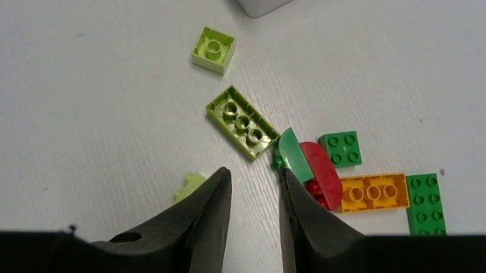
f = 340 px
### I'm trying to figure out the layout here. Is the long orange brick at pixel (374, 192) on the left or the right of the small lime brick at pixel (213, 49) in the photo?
right

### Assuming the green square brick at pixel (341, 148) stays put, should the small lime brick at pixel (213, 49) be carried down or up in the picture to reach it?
down

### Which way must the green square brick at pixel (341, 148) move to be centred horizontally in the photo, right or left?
left

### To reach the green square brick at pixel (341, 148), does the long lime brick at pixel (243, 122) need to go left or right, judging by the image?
right

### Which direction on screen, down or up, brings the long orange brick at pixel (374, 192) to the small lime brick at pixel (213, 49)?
up

